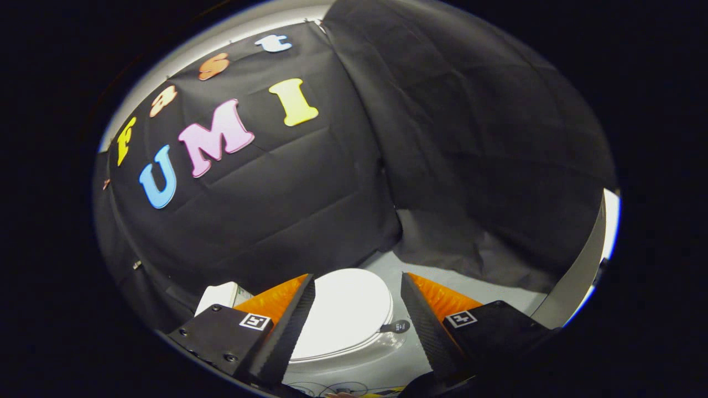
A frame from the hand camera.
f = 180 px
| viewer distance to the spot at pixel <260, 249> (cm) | 76.3 |
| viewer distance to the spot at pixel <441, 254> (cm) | 94.6 |
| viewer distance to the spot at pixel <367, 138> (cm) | 87.7 |
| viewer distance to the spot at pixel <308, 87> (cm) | 67.9 |
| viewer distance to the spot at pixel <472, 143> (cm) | 53.7 |
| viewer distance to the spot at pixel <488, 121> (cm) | 43.0 |
